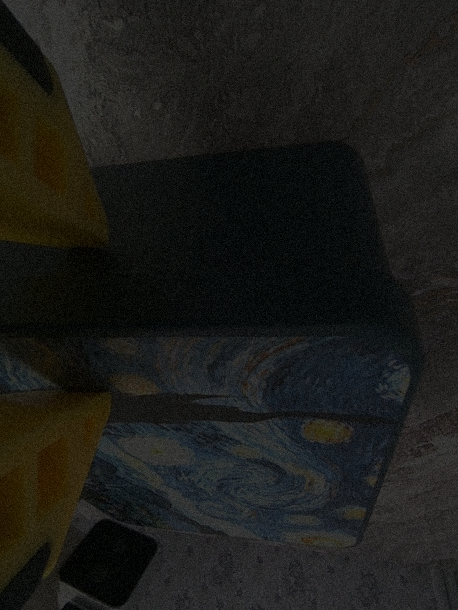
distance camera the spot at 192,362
Around 7.5 cm.
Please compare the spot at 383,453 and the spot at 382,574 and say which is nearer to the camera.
The spot at 383,453 is the nearer one.
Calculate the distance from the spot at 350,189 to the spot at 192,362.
Around 5.7 cm.
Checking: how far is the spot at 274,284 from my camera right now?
Its depth is about 7.0 cm.
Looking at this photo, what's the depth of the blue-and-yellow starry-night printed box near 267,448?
I'd say 10.1 cm.
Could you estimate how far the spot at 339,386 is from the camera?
Its depth is about 7.4 cm.
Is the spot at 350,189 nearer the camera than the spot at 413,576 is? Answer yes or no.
Yes
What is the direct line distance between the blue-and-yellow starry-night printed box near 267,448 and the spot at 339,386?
Best guess: 3.7 cm.
